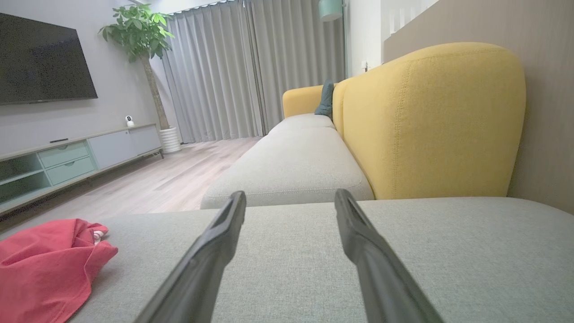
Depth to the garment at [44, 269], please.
0.27 metres
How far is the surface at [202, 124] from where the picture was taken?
3.99 metres
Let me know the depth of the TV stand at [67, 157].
1.87 metres
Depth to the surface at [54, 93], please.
1.99 metres
